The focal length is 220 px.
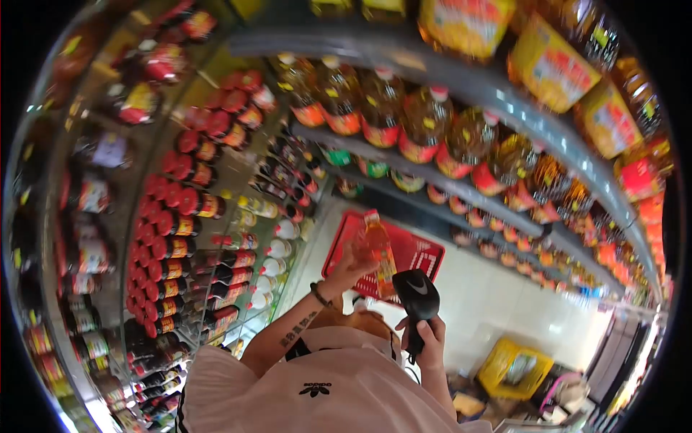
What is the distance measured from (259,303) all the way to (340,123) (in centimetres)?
96.2

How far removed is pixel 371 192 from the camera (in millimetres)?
1340

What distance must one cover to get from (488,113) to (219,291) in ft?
3.048

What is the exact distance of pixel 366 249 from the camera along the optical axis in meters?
0.482

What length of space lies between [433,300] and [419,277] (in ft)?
0.178

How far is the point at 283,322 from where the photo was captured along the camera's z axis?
45.2cm

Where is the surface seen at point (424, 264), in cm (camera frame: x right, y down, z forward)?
(41.1, 19.7, 105.0)

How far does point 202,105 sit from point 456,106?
61.5cm

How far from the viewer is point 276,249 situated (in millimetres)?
1046

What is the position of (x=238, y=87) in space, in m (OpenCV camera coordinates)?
(-0.269, -0.353, 0.441)

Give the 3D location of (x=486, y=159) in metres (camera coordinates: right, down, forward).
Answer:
(0.361, -0.163, 0.453)

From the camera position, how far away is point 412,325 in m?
0.361

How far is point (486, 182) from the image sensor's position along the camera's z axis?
491mm

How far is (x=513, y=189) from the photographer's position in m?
0.461

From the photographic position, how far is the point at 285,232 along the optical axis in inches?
40.89

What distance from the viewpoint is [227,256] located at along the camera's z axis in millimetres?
661

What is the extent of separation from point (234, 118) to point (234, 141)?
66 millimetres
